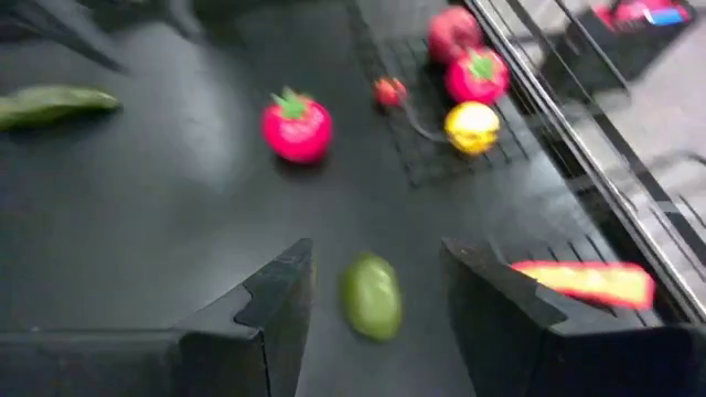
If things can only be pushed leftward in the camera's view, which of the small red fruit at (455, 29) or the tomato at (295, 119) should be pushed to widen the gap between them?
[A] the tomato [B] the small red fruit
A
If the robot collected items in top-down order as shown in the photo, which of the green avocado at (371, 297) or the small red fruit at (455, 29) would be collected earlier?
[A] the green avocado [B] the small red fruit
B
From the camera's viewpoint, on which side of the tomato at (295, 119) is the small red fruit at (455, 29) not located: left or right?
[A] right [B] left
B
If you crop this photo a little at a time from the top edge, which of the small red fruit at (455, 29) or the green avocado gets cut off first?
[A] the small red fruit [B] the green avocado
A
